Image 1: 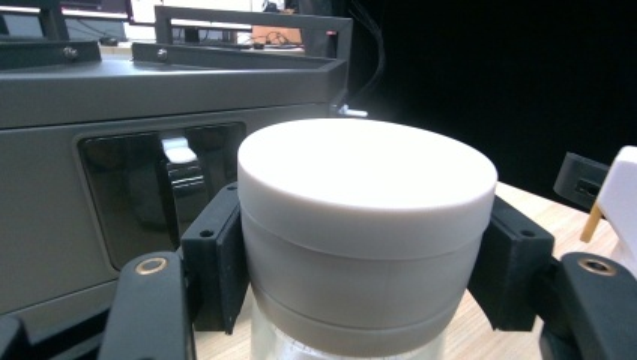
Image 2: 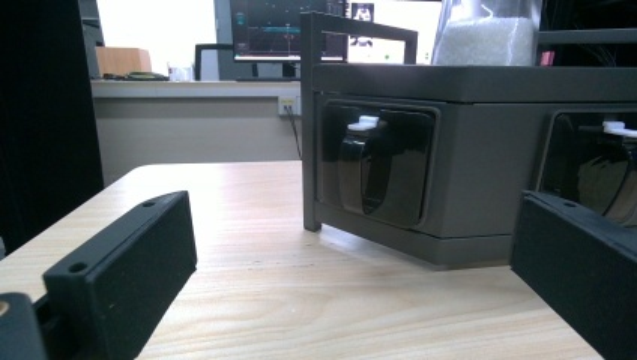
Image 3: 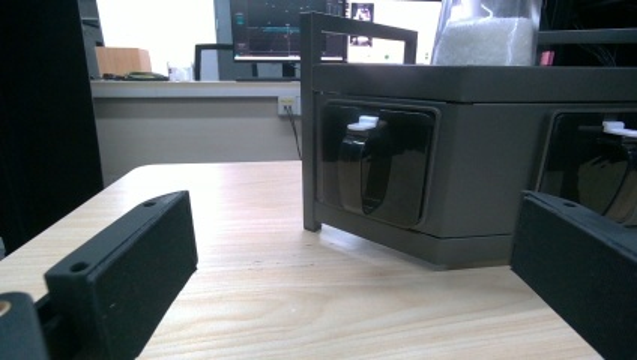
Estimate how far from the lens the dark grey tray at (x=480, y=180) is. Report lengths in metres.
0.207 m
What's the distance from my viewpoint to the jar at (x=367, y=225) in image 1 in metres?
0.056 m
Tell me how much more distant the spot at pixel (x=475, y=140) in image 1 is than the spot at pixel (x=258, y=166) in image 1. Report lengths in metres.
1.149 m
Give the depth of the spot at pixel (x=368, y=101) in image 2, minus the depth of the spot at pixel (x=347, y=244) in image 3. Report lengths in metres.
-0.052 m
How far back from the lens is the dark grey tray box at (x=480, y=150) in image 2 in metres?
0.200 m
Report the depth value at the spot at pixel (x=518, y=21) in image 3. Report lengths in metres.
0.236 m
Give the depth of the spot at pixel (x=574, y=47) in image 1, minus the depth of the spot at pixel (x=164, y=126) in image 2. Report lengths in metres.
-0.586 m
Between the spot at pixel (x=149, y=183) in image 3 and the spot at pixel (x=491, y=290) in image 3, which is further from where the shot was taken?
the spot at pixel (x=149, y=183) in image 3
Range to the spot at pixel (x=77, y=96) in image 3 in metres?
1.131 m
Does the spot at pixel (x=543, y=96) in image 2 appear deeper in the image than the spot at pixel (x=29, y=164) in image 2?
no
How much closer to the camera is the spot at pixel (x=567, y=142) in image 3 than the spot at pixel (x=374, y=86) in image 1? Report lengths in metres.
1.333 m
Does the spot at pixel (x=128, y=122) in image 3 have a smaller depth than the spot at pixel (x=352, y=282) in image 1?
no
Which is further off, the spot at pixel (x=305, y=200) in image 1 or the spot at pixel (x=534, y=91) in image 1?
the spot at pixel (x=534, y=91) in image 1
